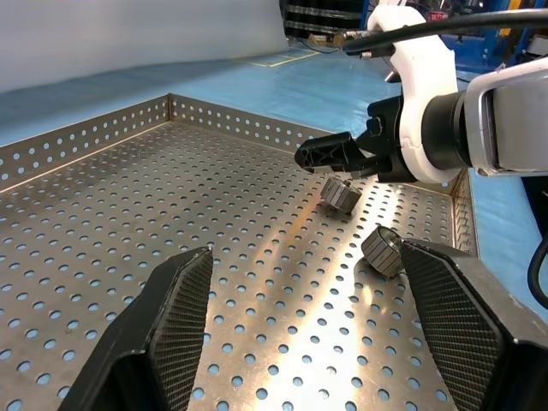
- hey which is further back, the spot at pixel [11, 324] or the spot at pixel [380, 264]
Return JSON.
- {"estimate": "spot at pixel [380, 264]"}
- What depth would a depth sensor at the camera report for the spot at pixel [230, 307]? In millimeters, please. Return JSON.
- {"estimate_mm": 217}
- Which of the spot at pixel [66, 148] and the spot at pixel [282, 306] is at the greater distance from the camera? Return JSON.
- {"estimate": "spot at pixel [66, 148]"}
